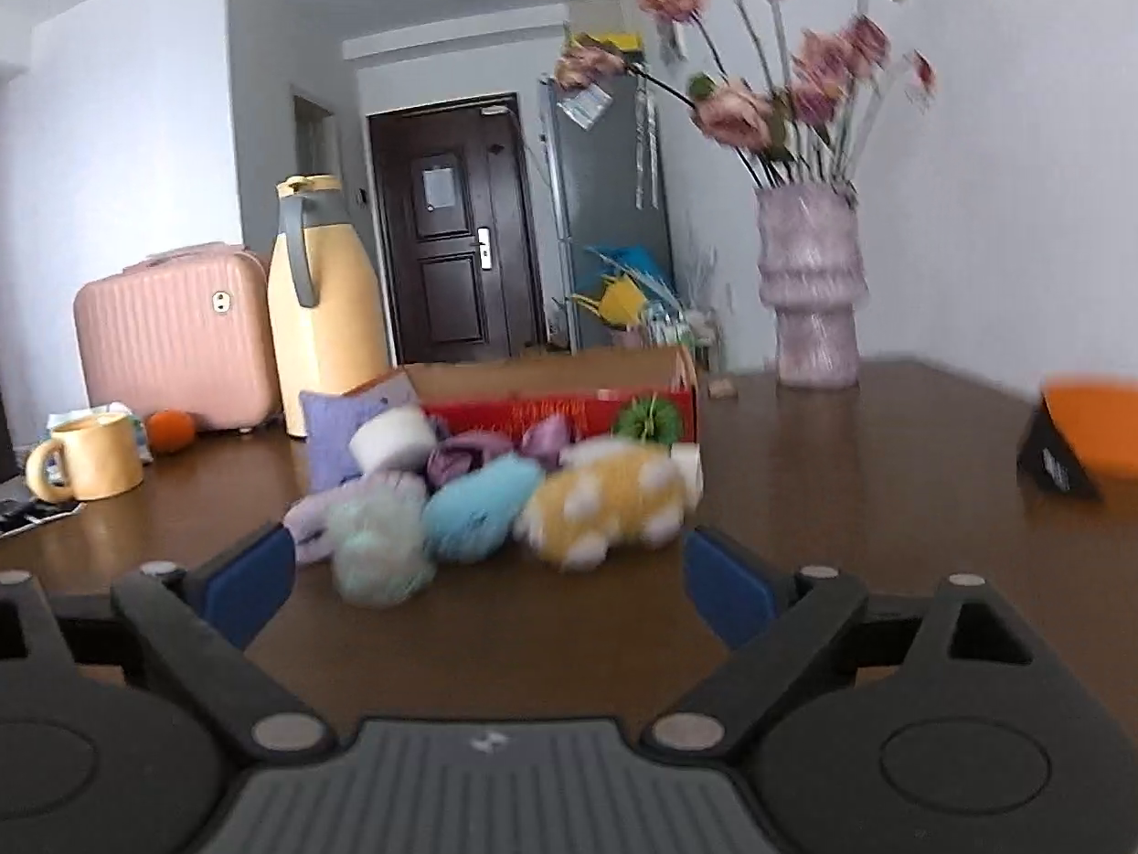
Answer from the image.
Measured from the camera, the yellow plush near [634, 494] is 39.0cm away.
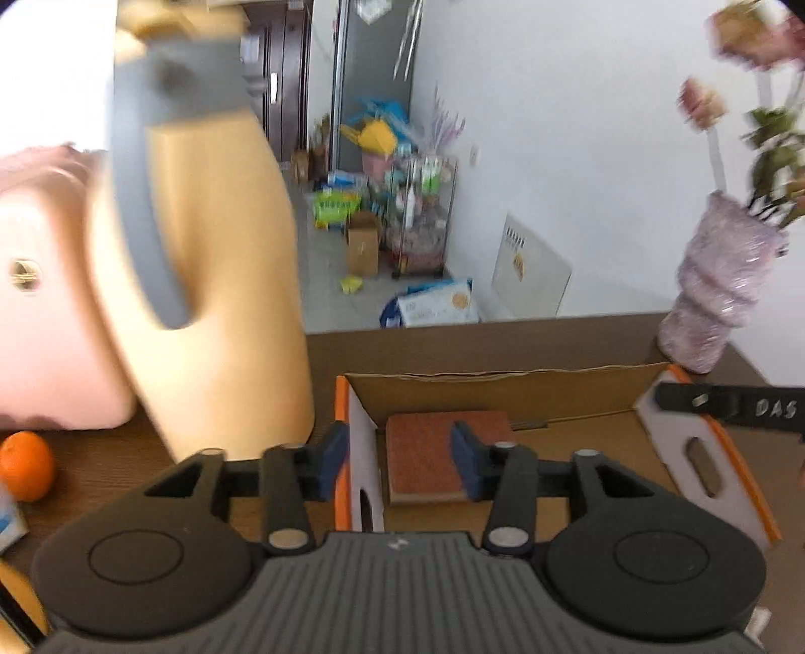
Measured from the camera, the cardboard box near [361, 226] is 196.5cm away.
